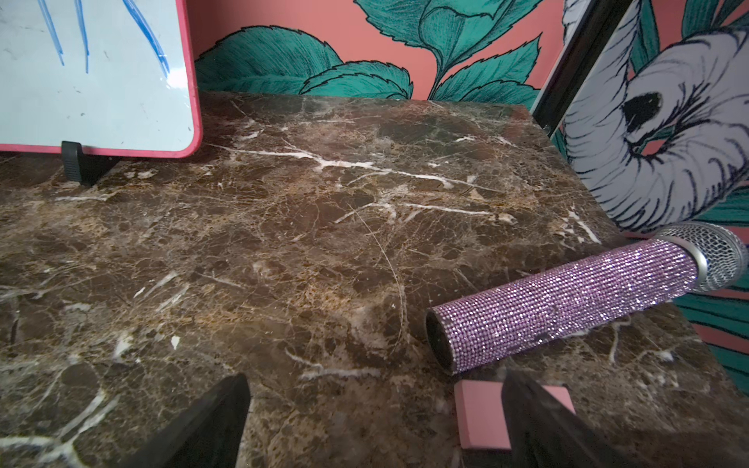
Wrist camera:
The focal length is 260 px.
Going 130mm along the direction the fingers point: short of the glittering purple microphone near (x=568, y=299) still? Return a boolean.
false

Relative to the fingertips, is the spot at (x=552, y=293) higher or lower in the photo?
higher

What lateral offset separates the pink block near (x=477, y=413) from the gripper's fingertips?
right: 5.6cm

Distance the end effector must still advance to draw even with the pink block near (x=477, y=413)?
2.4cm

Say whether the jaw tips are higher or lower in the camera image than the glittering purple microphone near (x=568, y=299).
lower

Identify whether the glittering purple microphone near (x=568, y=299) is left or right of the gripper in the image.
right

